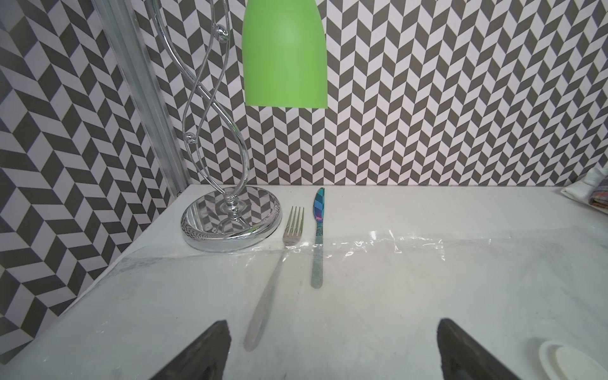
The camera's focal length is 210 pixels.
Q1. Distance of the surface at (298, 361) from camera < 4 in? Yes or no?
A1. no

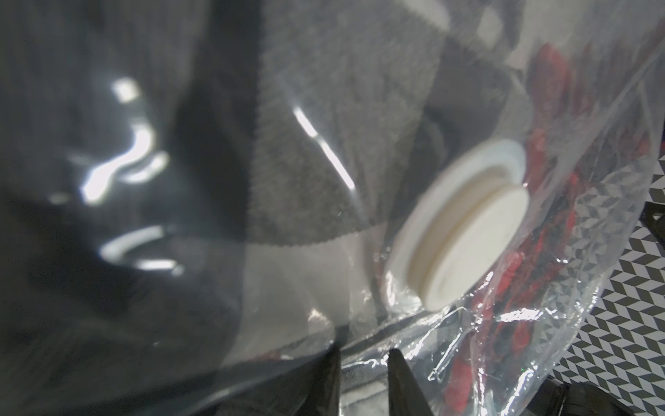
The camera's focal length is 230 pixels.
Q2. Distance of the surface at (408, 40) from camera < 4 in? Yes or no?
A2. yes

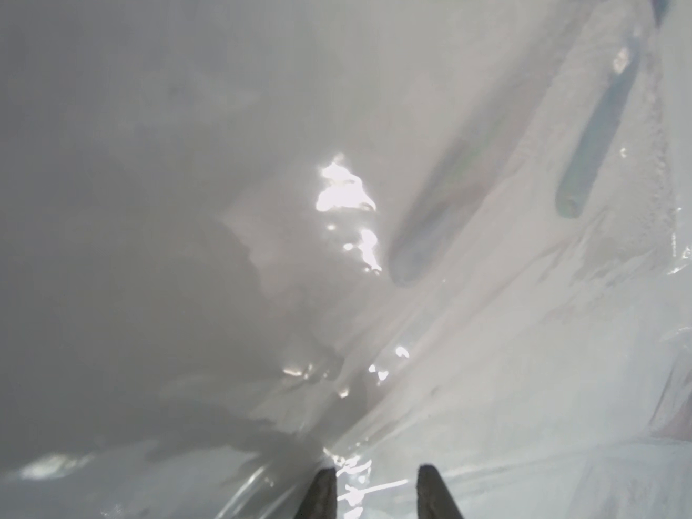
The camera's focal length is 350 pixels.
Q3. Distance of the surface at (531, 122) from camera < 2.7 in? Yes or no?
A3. no

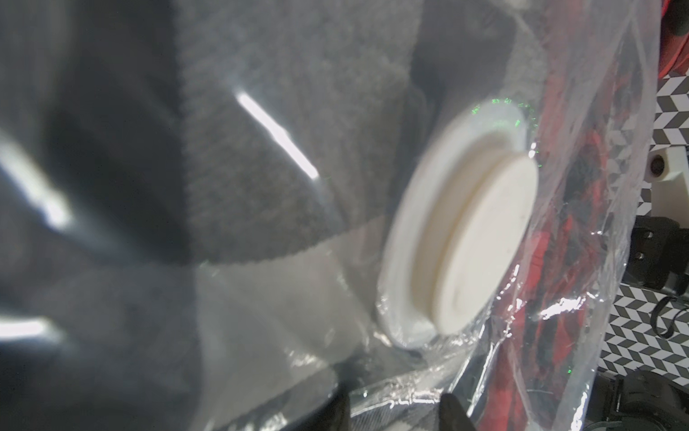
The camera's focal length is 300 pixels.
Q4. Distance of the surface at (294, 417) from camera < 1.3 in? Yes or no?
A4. no

